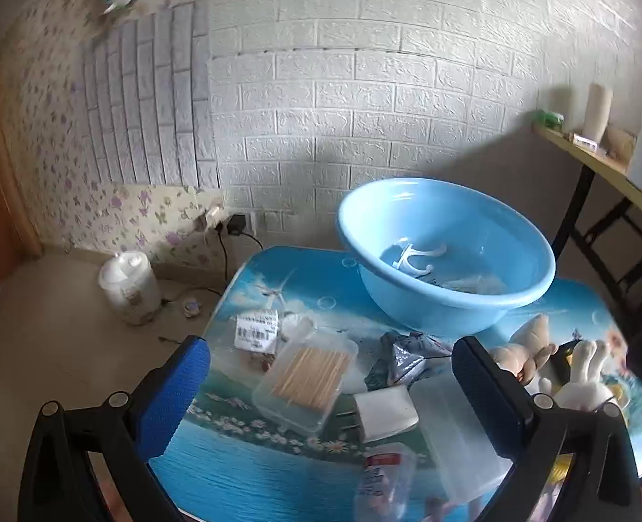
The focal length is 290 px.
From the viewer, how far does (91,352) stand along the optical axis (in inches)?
31.44

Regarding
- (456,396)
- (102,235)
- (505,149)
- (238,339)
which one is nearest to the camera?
(456,396)

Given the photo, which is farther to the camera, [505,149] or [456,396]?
[505,149]

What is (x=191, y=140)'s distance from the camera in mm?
738

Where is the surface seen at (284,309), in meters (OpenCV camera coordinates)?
(-0.041, 0.054, 0.316)

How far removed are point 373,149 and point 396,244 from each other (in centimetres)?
39.6

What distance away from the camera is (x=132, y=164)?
81.4 cm

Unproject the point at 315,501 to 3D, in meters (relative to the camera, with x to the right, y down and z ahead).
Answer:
(-0.006, 0.175, 0.156)

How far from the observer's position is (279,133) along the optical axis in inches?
27.49

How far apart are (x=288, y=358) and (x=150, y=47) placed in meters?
0.899

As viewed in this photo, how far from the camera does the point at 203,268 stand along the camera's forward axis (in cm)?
105.0

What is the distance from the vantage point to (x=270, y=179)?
0.784m

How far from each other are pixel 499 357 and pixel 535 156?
685 mm

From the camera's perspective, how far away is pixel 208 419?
8.17 inches

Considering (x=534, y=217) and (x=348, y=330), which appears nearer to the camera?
(x=348, y=330)

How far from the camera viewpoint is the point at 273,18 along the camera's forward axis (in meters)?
0.502

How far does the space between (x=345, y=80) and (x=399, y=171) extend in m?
0.273

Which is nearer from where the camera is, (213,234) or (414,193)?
(414,193)

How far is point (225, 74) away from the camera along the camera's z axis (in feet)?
1.987

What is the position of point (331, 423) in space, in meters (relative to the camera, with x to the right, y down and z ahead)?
(0.007, 0.134, 0.210)

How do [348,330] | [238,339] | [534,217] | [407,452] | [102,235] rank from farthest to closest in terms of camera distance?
1. [102,235]
2. [534,217]
3. [348,330]
4. [238,339]
5. [407,452]

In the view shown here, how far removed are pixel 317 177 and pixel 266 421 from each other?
0.659 metres

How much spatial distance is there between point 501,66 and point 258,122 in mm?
646
